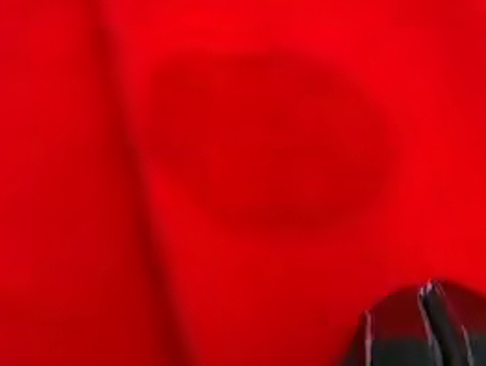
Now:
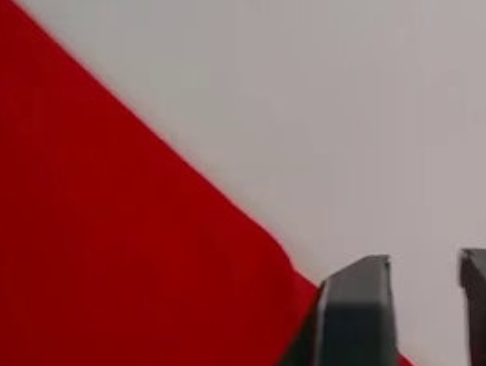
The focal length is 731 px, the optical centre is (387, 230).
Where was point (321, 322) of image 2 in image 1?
on the gripper
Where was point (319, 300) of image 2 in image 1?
on the gripper
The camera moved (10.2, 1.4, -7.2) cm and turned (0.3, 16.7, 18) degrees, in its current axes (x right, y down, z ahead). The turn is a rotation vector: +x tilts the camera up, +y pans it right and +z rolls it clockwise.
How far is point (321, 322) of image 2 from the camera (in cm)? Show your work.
Match in image 1: it moves with the camera, so can't triangulate
Estimated depth ≈ 7.2 cm
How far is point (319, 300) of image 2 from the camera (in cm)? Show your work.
Match in image 1: it moves with the camera, so can't triangulate
Estimated depth ≈ 7.9 cm
